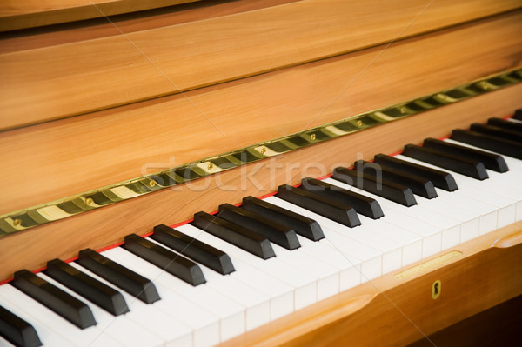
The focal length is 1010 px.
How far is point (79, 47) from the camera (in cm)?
83.6
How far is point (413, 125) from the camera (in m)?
1.072
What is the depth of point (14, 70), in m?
0.811
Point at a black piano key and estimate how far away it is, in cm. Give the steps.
Pixel: (447, 161)
Edge pixels: (404, 148), (486, 173)
Apparent span = √((486 − 404)² + (173 − 148)²) = 86 px
Real span ≈ 8.6 cm
Depth = focal length × real span ÷ apparent span = 1010 × 8.6 ÷ 86 = 101.0 cm
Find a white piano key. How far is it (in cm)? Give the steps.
Pixel: (189, 292)
Edge pixels: (105, 250), (244, 325)
Apparent span = √((244 − 105)² + (325 − 250)²) = 158 px
Real span ≈ 12.6 cm
Depth = focal length × real span ÷ apparent span = 1010 × 12.6 ÷ 158 = 80.5 cm
